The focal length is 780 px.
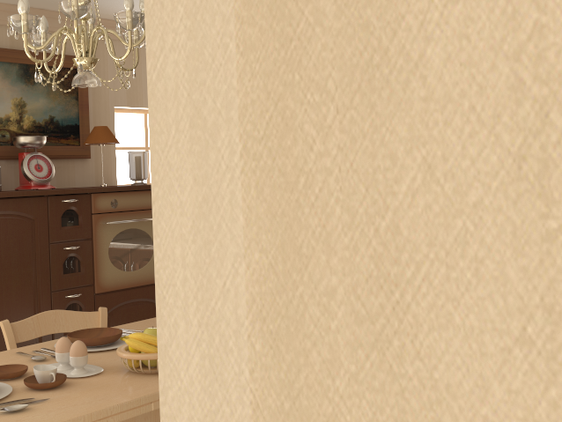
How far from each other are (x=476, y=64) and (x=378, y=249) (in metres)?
0.07

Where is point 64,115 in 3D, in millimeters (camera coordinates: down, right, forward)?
(-622, -1417, 5029)

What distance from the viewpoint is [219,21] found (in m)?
0.30

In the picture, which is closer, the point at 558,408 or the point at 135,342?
the point at 558,408

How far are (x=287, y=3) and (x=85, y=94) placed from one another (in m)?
5.07

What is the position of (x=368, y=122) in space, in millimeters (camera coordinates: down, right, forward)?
(-30, 29, 261)

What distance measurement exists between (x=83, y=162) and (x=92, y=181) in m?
0.15

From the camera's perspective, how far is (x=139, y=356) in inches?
95.3

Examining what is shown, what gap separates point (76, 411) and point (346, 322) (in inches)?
77.7

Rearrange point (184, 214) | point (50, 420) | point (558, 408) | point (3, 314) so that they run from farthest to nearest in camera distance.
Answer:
point (3, 314) > point (50, 420) > point (184, 214) > point (558, 408)

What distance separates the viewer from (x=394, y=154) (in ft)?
0.84

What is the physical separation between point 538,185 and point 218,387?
0.49 feet

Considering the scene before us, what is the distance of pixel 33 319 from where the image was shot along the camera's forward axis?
128 inches

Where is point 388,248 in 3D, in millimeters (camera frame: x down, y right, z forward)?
(12, 35, 259)

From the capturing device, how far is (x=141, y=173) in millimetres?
5011

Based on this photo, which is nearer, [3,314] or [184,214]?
[184,214]

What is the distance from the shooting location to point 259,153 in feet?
0.96

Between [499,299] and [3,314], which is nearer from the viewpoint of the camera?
[499,299]

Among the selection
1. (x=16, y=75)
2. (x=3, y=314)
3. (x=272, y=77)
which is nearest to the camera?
(x=272, y=77)

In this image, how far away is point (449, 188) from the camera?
0.24 metres

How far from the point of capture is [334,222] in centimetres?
27

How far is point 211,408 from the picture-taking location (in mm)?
315

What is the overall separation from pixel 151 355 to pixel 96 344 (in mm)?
506
